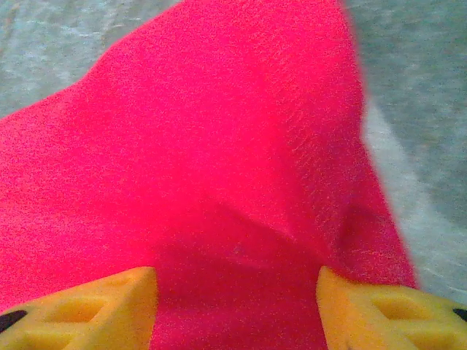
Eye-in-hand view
Question: Need the vertical delta between the gripper's pointing axis and the red cloth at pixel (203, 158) in gripper coordinates.
Answer: Up 3 cm

Question: Project the fingertip-to-red cloth vector onto the approach axis: how long is it?
Answer: About 3 cm

Question: For alignment with the red cloth, would you move the gripper left or right?
Answer: Left

